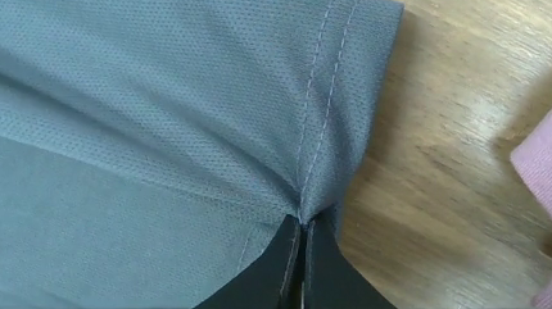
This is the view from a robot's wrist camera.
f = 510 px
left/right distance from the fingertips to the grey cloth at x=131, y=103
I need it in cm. 6 to the left
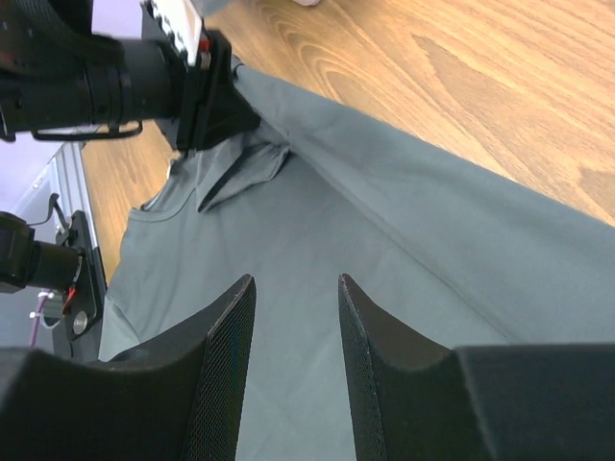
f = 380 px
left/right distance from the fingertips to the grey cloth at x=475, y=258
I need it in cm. 12 to the right
